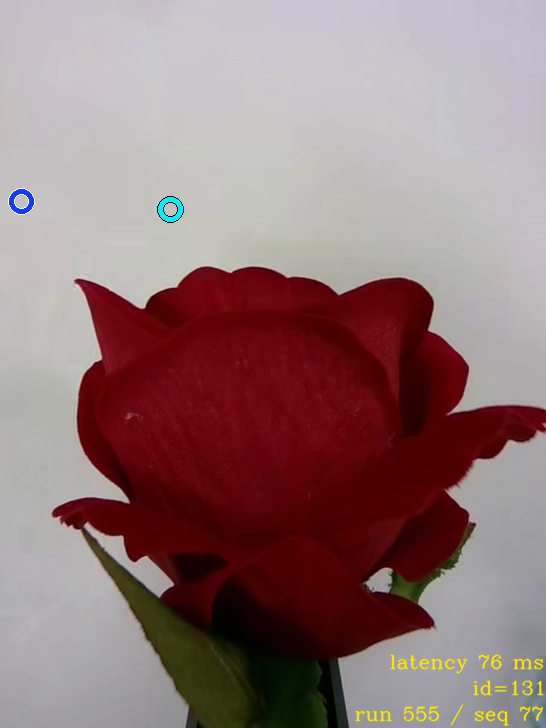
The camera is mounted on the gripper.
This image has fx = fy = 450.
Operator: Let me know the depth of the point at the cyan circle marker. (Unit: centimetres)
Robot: 21.2
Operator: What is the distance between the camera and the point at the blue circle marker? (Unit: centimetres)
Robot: 19.9
